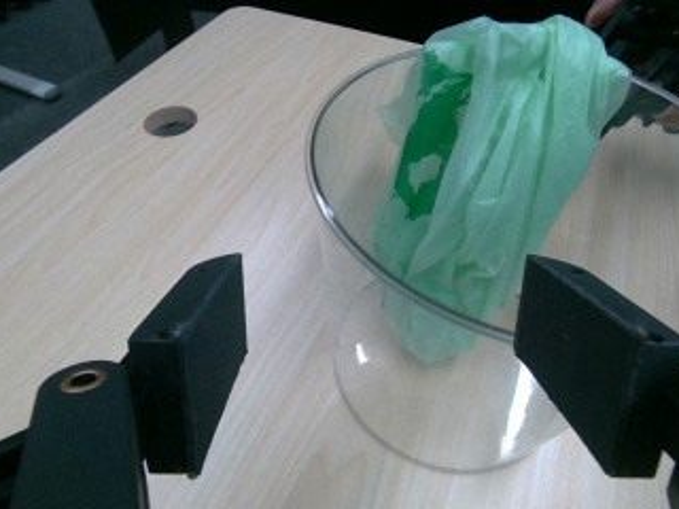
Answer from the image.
### Tell me the distance between the camera and the spot at (325, 448). In m, please.
0.252

### Quick one: depth of the spot at (506, 283) (m)?
0.238

### Which is further into the scene, the spot at (559, 444) or the spot at (667, 283)?
spot at (559, 444)

### How far is the spot at (312, 37) beyond the spot at (185, 461) as seen from the camera (m)?
0.476

### How far does the spot at (325, 448) sit from the spot at (185, 461) (m)?
0.194

